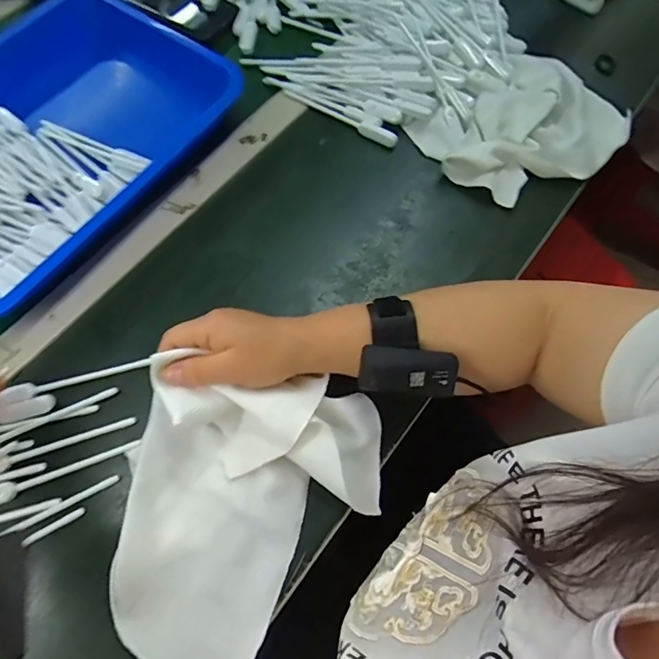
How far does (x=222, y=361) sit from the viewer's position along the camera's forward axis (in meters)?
0.334

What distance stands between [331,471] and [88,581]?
249mm

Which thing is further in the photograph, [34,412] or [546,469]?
[34,412]

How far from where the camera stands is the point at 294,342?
342 mm

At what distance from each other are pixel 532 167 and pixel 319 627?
614 mm

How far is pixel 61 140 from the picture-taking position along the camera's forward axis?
0.492 m

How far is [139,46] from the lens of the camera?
1.736 ft

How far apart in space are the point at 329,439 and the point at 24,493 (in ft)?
0.809

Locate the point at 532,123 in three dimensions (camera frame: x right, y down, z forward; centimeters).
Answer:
(21.5, -21.8, 48.1)

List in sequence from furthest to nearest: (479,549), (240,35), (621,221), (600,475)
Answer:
(621,221)
(240,35)
(479,549)
(600,475)

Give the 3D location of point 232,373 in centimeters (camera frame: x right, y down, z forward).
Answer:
(-7.2, 3.3, 33.8)

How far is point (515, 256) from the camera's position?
0.472 metres

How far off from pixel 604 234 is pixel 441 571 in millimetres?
1204

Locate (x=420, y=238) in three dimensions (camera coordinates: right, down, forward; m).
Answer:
(0.091, -0.091, 0.456)

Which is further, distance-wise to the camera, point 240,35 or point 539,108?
point 240,35

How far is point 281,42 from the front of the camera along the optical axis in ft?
1.832

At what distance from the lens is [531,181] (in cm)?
47.6

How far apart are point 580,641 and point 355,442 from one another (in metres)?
0.194

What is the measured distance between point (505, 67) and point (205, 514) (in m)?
0.544

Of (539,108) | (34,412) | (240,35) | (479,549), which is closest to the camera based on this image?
(479,549)

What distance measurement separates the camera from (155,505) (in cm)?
35.0

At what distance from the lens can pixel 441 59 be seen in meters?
0.504

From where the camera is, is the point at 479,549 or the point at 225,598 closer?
the point at 479,549
